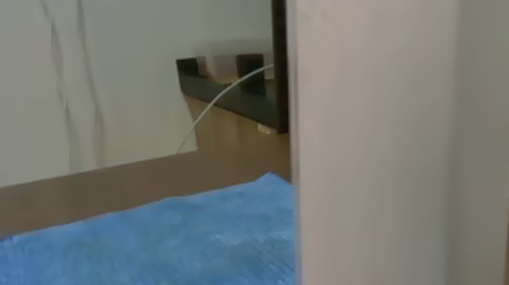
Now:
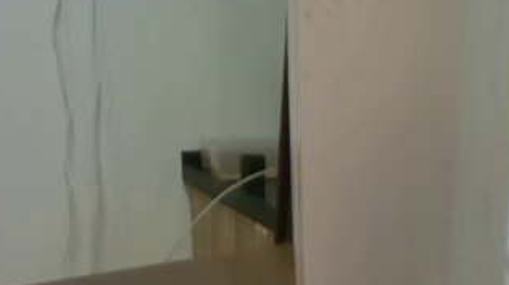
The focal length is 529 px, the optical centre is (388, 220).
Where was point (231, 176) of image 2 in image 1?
[229, 79]
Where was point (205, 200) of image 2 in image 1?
[203, 105]
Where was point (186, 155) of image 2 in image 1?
[181, 62]
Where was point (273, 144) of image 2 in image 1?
[267, 46]
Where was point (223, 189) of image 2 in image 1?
[220, 90]
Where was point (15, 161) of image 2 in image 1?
[3, 77]
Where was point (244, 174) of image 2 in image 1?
[241, 74]
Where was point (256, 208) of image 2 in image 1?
[257, 107]
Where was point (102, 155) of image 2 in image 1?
[93, 66]
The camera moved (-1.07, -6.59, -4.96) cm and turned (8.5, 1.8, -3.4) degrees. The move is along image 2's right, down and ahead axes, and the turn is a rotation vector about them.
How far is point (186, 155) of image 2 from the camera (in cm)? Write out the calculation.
Match in image 1: (181, 62)
Lens distortion: small
With the camera's turn undone = (181, 62) rotated by (-8.5, -1.8, 3.4) degrees = (176, 131)
Disparity in y = 131 - 155 = -24 px
Pixels from centre = 131 - 220 = -89 px
Depth = (focal length · move down - pixels from centre · move ahead) / disparity = (529 · (-6.59) - (-89) · (-4.96)) / (-24) = (-3486.11 - 441.44) / (-24) = -3927.55 / (-24) = 163.6 cm
